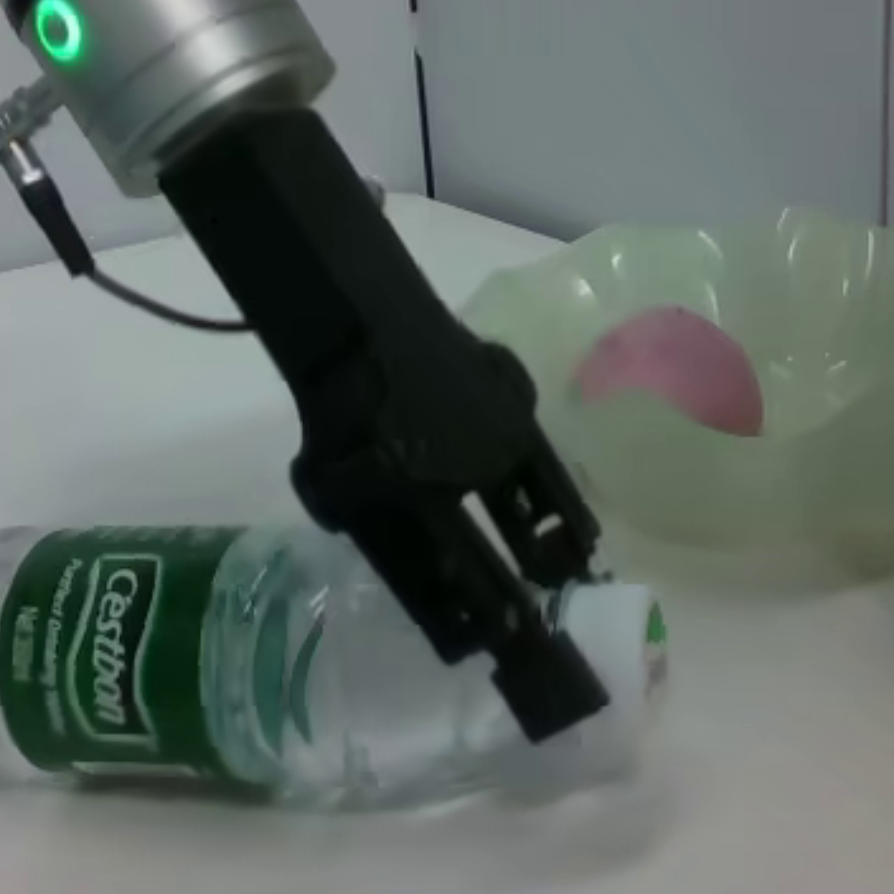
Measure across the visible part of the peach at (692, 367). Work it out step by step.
Actual span ~ 5.6 cm
Edges: (595, 344), (758, 383)
Span in pixels = sqrt((758 - 595)**2 + (383 - 344)**2) = 168 px
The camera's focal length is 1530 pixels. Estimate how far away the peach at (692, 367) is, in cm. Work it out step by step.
Distance from the camera = focal length * actual span / span in pixels = 1530 * 5.6 / 168 = 51.0 cm
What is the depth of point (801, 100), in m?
0.640
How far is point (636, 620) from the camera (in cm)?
32.9
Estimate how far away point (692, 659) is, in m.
0.415
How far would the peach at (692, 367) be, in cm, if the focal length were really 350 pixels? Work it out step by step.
Distance from the camera = focal length * actual span / span in pixels = 350 * 5.6 / 168 = 11.7 cm
